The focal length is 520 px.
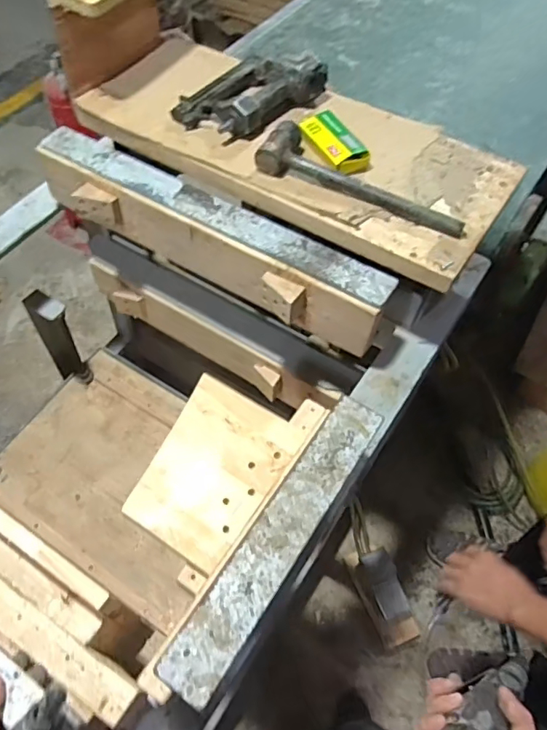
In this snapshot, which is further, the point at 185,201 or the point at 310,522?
the point at 185,201

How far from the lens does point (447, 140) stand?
36.53 inches

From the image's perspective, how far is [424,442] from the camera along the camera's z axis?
152.5 centimetres

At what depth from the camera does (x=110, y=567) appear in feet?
3.600

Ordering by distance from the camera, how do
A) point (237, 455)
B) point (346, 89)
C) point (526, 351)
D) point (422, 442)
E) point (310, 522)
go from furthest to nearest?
point (526, 351) → point (422, 442) → point (346, 89) → point (237, 455) → point (310, 522)

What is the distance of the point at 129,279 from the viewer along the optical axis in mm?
1090

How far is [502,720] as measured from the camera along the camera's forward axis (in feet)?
1.442

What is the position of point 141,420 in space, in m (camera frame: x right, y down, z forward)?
(-0.340, 0.143, 1.293)

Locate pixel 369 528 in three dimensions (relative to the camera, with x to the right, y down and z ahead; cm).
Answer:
(26.3, 45.2, 140.2)

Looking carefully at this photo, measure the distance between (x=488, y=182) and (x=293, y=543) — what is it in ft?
2.146

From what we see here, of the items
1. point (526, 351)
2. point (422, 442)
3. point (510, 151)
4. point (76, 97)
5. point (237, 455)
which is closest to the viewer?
point (237, 455)

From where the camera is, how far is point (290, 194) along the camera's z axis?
2.761 feet

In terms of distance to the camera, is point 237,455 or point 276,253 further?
point 276,253

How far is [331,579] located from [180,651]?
2.952 ft

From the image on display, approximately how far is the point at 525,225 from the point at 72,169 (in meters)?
0.896

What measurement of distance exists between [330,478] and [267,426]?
0.354 ft

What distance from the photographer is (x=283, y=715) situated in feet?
3.810

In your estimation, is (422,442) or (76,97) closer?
(76,97)

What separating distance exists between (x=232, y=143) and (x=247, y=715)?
1218mm

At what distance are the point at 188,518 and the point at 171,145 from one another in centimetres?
61.9

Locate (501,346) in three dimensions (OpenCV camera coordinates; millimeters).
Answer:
(650, -45, 1549)

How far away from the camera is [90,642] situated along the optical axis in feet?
1.701

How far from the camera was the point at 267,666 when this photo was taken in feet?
3.958
